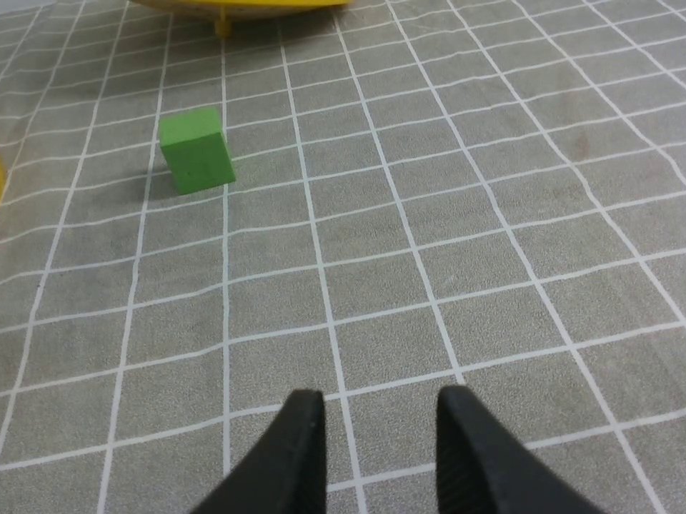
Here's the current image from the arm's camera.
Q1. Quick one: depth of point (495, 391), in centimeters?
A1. Roughly 25.5 cm from the viewpoint.

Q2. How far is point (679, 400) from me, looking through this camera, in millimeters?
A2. Estimated at 240 mm.

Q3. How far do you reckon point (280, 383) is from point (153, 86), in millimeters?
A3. 323 mm or so.

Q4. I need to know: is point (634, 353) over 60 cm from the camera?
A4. No.

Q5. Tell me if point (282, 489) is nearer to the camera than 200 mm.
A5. Yes.

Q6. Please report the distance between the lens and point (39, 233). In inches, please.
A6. Estimated at 15.1 in.

